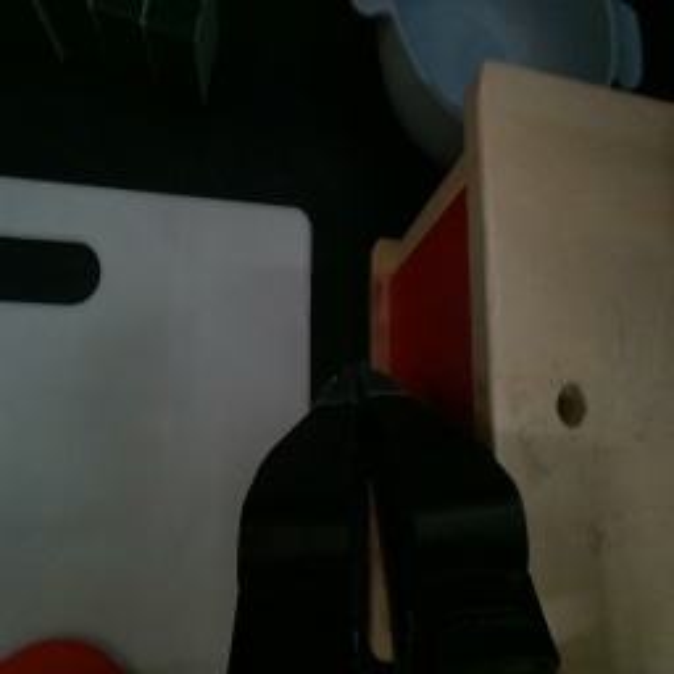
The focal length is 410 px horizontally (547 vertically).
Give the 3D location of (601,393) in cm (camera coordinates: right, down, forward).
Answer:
(7.3, 1.1, 11.1)

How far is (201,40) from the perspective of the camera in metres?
0.193

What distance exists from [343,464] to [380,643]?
0.132m

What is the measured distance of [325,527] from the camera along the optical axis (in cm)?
7.1

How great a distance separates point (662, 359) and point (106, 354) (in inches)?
8.28

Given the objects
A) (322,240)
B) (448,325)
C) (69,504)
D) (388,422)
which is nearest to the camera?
(388,422)

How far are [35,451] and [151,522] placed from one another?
0.178ft

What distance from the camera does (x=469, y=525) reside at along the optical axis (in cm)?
7.0

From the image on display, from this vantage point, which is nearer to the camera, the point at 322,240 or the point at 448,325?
the point at 448,325

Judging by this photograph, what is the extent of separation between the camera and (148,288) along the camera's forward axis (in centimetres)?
19.5

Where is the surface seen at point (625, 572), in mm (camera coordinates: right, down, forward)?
(75, 45, 105)

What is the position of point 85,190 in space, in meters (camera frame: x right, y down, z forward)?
(-0.120, -0.053, 0.197)

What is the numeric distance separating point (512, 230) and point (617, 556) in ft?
0.228

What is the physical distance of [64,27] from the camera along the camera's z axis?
19.1 cm

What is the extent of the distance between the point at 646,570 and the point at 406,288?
111 millimetres

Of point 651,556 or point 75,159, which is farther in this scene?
point 75,159

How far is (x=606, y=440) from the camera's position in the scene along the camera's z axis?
0.109 meters

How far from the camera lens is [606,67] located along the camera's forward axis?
0.212 meters

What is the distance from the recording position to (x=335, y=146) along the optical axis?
0.227 m

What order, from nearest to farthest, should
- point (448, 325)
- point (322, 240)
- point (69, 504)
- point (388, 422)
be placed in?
point (388, 422) < point (448, 325) < point (69, 504) < point (322, 240)

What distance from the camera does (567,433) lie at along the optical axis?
10.7 cm

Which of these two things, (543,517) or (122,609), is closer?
(543,517)

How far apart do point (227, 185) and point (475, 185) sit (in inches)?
5.33
